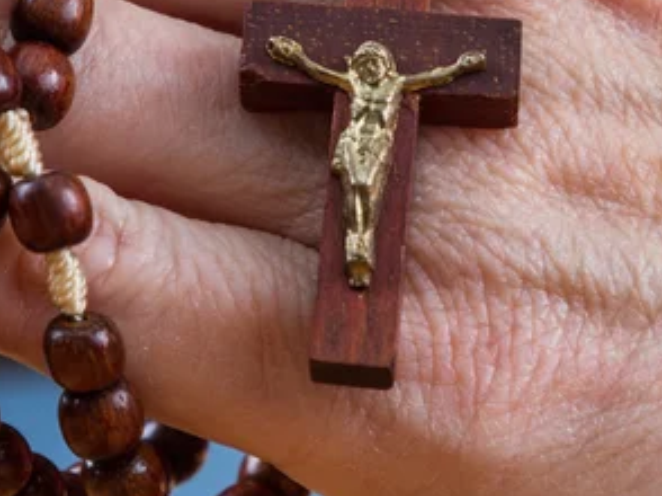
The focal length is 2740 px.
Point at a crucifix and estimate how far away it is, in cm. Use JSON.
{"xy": [377, 122], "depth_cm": 24.8}
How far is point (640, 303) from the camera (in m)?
0.256
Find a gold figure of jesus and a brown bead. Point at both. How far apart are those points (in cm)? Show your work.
Gold figure of jesus: pixel (368, 131), depth ≈ 24.7 cm
Brown bead: pixel (43, 82), depth ≈ 25.1 cm
Gap across the image ≈ 3.0 cm
Depth gap = 25.1 - 24.7 = 0.4 cm
Straight-line distance = √(gap across the image² + depth gap²) = √(3.0² + 0.4²) = 3.0 cm
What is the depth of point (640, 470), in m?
0.252
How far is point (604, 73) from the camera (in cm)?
26.5
